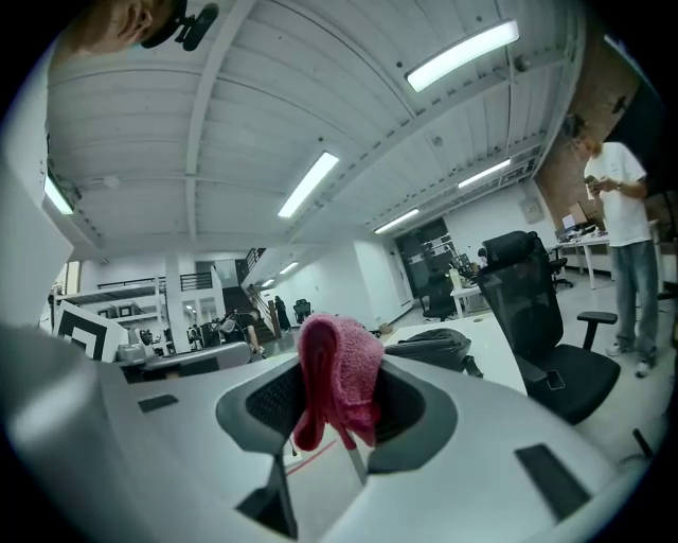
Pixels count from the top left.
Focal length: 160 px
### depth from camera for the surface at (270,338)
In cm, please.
Roughly 503.7 cm from the viewpoint.

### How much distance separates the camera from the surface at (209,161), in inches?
The depth is 51.5 in.

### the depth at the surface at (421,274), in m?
Close to 4.898 m.

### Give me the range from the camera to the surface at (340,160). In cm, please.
Its depth is about 197.3 cm.

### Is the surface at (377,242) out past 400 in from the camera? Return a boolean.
false

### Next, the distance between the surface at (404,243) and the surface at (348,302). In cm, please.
292.2 cm or so.

